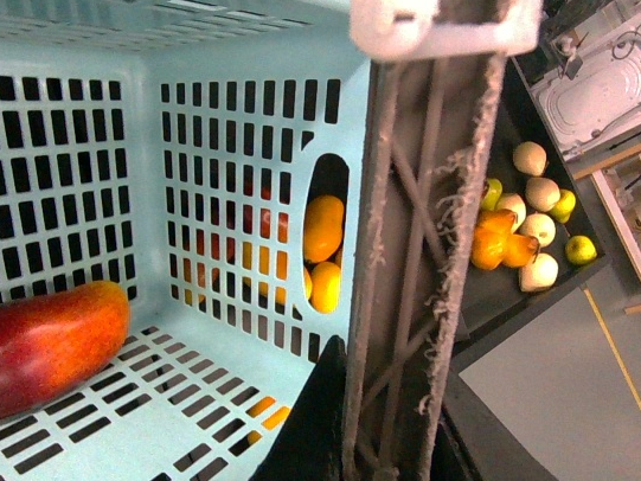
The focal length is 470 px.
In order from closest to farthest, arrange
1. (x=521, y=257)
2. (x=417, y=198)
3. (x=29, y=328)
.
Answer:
(x=417, y=198) < (x=29, y=328) < (x=521, y=257)

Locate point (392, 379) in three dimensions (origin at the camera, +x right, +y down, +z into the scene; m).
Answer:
(0.011, 0.020, 0.068)

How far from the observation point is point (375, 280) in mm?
66

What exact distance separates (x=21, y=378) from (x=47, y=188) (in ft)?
0.380

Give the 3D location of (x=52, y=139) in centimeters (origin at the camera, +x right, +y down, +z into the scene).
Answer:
(-16.6, -6.3, 29.5)

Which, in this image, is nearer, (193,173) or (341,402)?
(341,402)

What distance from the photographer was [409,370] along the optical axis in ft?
0.223

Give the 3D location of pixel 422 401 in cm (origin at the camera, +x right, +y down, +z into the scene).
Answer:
(1.5, 2.3, 6.7)

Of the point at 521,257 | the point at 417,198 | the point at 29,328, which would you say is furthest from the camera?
the point at 521,257

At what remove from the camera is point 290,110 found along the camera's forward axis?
0.882 ft

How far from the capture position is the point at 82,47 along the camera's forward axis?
0.962 ft

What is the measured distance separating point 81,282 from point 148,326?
59 millimetres

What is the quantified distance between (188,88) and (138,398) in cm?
20.0

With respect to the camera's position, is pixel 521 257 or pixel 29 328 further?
pixel 521 257

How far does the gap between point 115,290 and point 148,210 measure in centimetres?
6.9

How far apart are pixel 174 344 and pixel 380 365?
0.305 m

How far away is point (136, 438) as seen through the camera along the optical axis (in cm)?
26.6

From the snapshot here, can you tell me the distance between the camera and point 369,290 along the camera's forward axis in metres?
0.065

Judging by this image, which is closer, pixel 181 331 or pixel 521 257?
pixel 181 331

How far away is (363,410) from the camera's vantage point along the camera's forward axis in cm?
6.9

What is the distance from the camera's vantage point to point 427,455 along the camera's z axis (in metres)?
0.067

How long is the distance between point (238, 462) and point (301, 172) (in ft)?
0.547

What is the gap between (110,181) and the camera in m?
0.333
